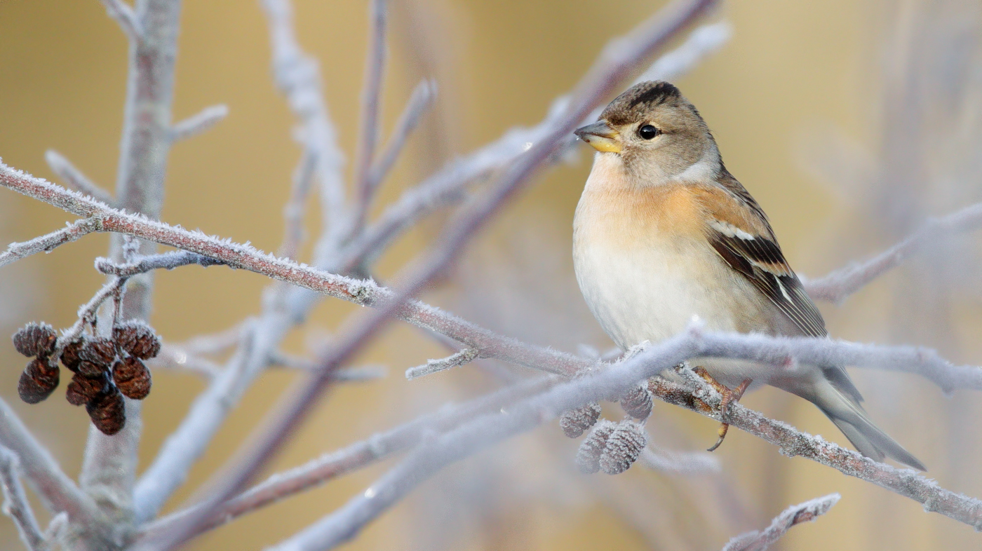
### Looking at the bird seen at [696, 257], how wide is it, in mm?
59 mm

### Roughly how long would you say the bird seen at [696, 257] is, in mm?
142 mm

### What distance is the bird seen at [696, 257] from the camera at, in mm?
316 mm

